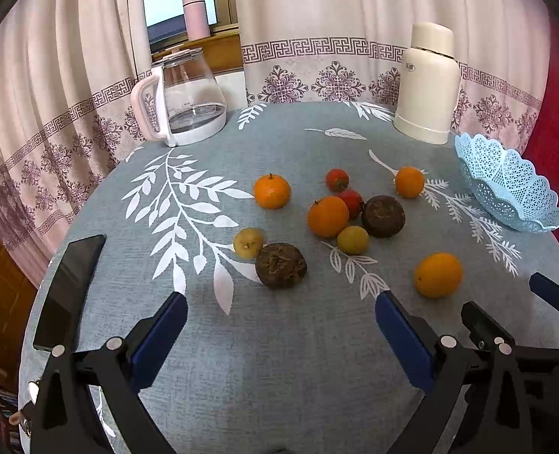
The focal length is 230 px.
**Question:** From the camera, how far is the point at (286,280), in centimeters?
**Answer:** 17.6 cm

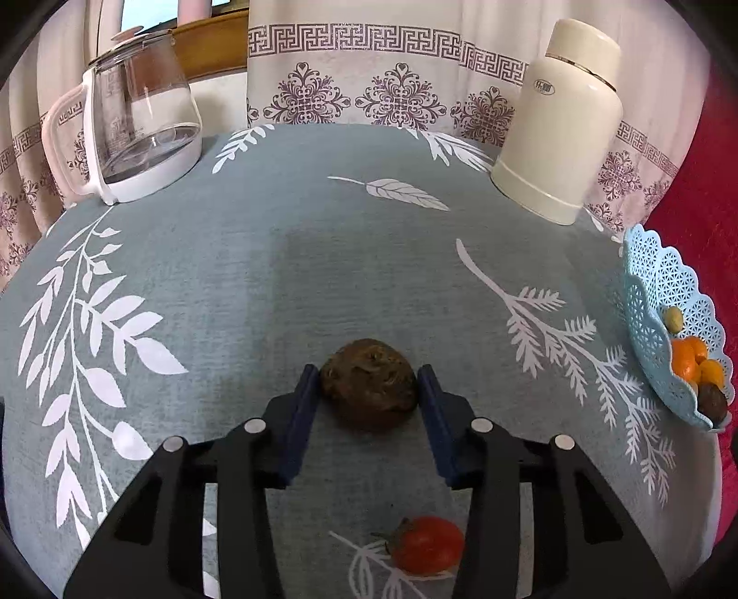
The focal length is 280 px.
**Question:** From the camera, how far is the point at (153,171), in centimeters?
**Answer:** 21.6 cm

